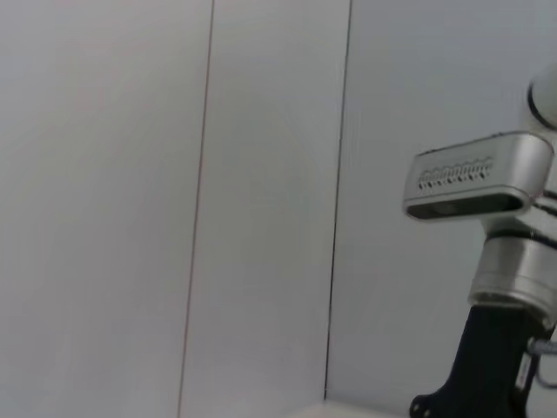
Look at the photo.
Question: In this image, which is closer: point (156, 203) or point (517, 29)?
Answer: Point (156, 203), I think.

Question: In this image, which is closer: point (115, 84) or point (273, 164)?
Answer: Point (115, 84), I think.

Question: In this image, which is closer: point (224, 170) or point (394, 357)?
Answer: Point (224, 170), I think.

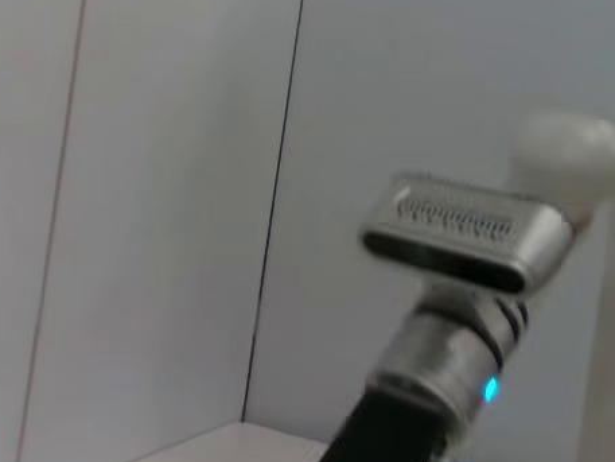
Question: In this image, which is closer: point (136, 45) or point (237, 261)?
Answer: Point (136, 45), I think.

Question: In this image, which is closer: point (104, 3) or point (350, 82)?
Answer: Point (104, 3), I think.

Question: In this image, which is closer: point (537, 43) or point (15, 322)?
Answer: Point (15, 322), I think.

